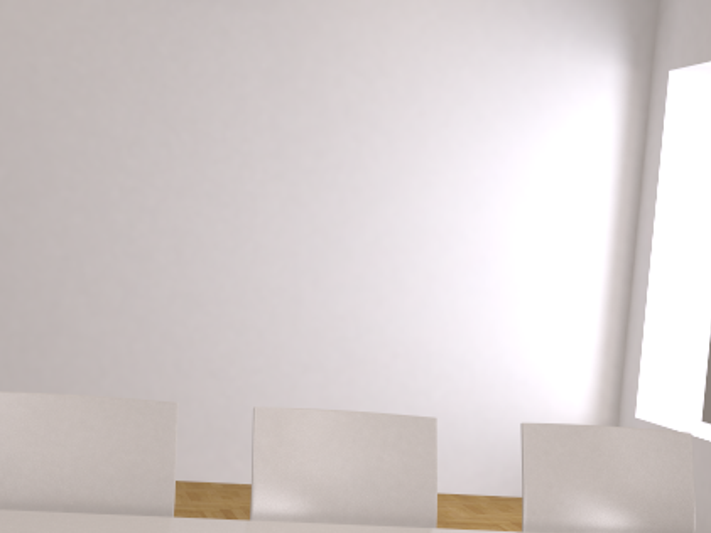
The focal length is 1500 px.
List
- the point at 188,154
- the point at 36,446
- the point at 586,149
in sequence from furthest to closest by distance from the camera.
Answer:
the point at 586,149 > the point at 188,154 > the point at 36,446

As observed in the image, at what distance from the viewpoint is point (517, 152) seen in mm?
8444

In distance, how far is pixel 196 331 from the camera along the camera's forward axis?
26.4ft

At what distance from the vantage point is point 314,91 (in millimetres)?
8162

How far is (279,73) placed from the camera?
812 cm

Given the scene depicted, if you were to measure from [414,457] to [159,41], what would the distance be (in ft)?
15.3

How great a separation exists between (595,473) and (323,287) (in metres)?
4.41

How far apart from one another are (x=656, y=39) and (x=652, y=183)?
2.71 feet

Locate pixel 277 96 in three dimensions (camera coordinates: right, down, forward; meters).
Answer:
(-0.42, -0.91, 8.12)

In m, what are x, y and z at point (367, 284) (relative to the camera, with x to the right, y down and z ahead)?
(0.06, 0.10, 8.27)

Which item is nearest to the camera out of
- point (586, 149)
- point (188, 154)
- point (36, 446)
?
point (36, 446)

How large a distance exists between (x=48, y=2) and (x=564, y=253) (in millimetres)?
3152

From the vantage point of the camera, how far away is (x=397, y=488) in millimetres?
3736

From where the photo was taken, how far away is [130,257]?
796cm

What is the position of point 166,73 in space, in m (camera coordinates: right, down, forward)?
(-1.00, -1.02, 7.97)

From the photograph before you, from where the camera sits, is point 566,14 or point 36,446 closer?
point 36,446

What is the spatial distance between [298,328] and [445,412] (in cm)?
97

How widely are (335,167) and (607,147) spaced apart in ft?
5.18

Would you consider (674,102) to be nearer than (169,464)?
No

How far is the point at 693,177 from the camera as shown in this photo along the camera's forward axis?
844cm

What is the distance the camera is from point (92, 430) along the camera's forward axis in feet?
11.8

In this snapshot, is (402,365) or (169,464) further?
(402,365)

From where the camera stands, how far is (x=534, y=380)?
8509mm
